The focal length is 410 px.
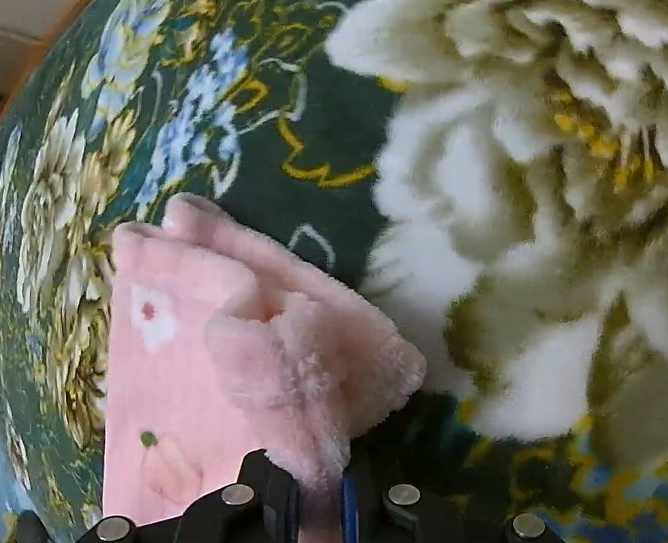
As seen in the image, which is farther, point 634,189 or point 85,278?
point 85,278

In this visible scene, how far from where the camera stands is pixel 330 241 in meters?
0.16

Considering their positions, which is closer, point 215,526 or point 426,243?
point 215,526

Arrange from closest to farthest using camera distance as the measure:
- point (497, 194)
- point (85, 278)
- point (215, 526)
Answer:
point (215, 526), point (497, 194), point (85, 278)

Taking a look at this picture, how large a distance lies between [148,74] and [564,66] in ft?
0.94

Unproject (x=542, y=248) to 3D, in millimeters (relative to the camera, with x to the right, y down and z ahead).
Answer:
(64, -8, 113)

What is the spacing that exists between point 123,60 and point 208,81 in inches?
6.78

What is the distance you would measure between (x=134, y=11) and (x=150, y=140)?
0.20 metres

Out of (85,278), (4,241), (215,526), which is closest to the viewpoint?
(215,526)

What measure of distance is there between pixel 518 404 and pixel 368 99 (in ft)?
0.40

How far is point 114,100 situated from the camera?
0.983ft

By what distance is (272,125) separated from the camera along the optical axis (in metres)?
0.18

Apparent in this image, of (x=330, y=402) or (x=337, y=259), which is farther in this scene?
(x=337, y=259)

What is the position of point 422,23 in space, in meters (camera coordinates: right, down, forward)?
(0.036, -0.100, 0.139)

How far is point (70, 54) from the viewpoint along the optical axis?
44.7 centimetres

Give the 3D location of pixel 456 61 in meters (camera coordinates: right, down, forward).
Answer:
(0.046, -0.078, 0.131)

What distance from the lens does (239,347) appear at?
0.10 meters

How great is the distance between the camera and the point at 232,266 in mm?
134

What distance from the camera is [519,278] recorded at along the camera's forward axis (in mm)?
116

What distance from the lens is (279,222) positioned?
0.17m

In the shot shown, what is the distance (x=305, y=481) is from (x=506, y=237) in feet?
0.30

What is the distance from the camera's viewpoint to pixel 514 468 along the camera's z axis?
11.0 cm

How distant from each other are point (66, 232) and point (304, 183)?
1.005ft
